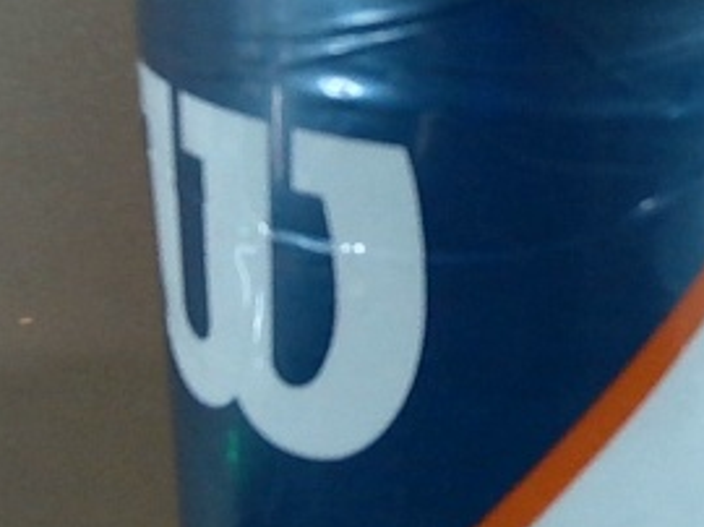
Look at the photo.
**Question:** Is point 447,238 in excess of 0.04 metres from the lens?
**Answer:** yep

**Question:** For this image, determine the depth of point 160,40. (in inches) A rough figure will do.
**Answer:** It's about 4 inches away.

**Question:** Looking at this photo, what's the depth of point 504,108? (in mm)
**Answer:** It's roughly 79 millimetres from the lens.

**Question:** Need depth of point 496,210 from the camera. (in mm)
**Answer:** Looks like 82 millimetres.

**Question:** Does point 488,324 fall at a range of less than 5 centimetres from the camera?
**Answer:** nope

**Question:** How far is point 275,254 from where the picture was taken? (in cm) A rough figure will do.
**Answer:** Approximately 9 centimetres.

